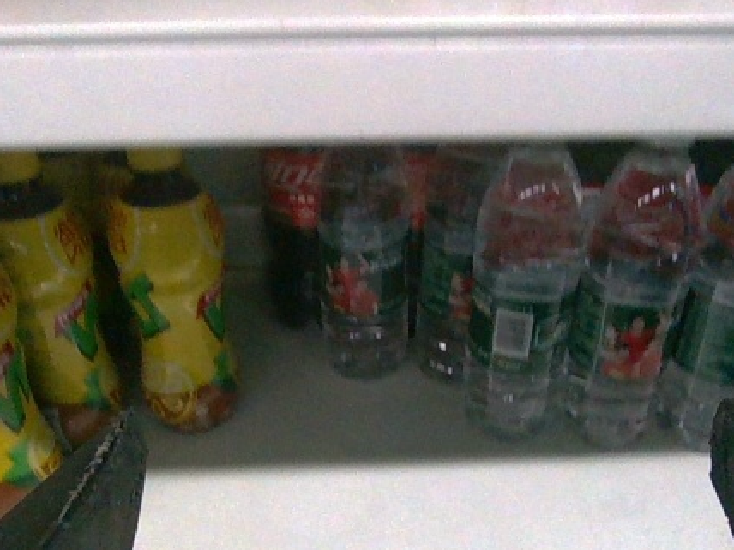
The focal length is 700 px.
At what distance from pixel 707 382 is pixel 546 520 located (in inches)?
5.23

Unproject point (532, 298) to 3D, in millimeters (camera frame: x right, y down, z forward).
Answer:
(97, 14, 410)

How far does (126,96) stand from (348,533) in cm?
28.7

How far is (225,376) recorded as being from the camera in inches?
18.17

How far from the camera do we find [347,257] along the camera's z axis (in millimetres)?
472

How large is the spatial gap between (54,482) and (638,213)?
359 mm

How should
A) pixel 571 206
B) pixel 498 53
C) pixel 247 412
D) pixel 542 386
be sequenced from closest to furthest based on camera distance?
1. pixel 498 53
2. pixel 571 206
3. pixel 542 386
4. pixel 247 412

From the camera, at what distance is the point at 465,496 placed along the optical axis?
0.427 meters

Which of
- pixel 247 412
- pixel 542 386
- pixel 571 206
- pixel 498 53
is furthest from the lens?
pixel 247 412

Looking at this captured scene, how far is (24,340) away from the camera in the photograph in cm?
39.8

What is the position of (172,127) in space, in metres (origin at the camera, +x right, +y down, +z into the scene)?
(-0.061, -0.046, 0.217)

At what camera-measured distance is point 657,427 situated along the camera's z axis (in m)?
0.474

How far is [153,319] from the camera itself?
419 millimetres

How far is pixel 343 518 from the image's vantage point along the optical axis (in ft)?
1.348

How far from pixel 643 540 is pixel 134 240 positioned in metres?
0.337

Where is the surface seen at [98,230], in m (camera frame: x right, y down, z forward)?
(-0.163, -0.027, 0.422)

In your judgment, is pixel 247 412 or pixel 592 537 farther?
pixel 247 412

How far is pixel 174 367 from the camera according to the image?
0.438 m

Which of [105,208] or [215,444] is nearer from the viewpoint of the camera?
[105,208]

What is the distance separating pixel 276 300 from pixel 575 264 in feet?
0.844

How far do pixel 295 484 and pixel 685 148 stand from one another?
0.987 ft

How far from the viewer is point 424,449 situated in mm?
463
